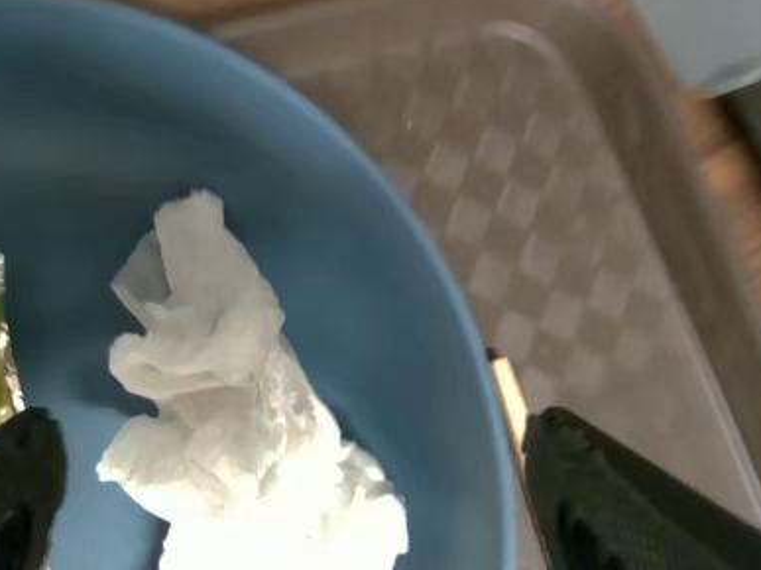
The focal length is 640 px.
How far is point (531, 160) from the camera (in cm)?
19.3
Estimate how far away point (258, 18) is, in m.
0.183
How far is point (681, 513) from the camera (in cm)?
6.5
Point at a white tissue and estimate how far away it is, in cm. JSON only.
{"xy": [272, 498], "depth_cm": 13.4}
